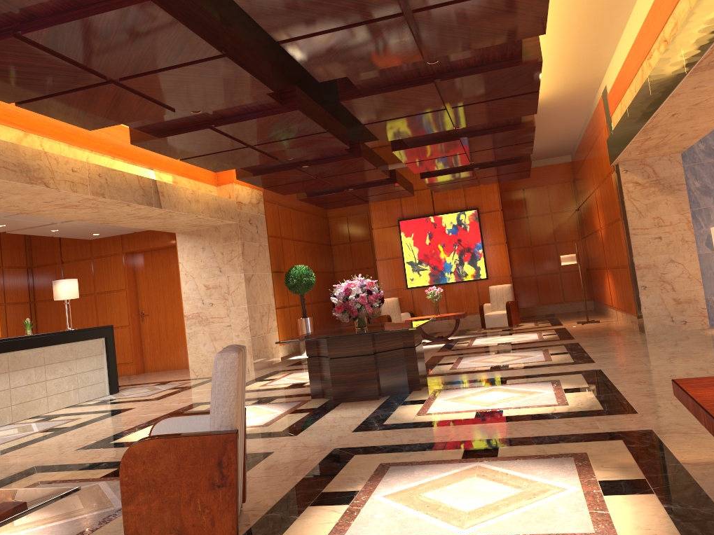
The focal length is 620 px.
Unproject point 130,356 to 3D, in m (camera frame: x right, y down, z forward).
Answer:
(-4.90, 1.91, 13.53)

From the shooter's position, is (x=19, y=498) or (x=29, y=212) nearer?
(x=19, y=498)

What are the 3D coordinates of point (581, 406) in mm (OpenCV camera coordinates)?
(1894, 1169, 5277)

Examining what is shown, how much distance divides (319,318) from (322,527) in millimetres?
13165

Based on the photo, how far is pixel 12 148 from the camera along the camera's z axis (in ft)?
21.0

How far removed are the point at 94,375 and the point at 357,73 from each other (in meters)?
6.98

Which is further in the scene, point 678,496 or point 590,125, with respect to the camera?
point 590,125

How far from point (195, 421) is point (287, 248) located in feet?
36.7

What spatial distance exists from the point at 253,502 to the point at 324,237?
14048 millimetres

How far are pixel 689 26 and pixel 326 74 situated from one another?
3.18 metres

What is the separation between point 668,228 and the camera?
31.6 feet

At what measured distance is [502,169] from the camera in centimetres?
1231

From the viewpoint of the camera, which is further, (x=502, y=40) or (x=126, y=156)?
(x=126, y=156)

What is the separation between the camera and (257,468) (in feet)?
15.0

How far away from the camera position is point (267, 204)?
1383 cm

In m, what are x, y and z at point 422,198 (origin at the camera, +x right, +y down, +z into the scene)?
(1.62, -1.72, 15.37)

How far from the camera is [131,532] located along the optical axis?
2.98m

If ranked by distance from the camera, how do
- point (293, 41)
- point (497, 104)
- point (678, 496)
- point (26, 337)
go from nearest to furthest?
1. point (678, 496)
2. point (293, 41)
3. point (497, 104)
4. point (26, 337)

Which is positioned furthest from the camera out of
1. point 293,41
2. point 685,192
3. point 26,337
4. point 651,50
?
point 685,192

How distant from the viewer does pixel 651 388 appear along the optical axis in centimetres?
563

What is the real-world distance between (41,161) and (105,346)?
14.6 ft

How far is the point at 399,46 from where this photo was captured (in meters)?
5.40

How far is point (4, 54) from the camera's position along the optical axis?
4.64 m
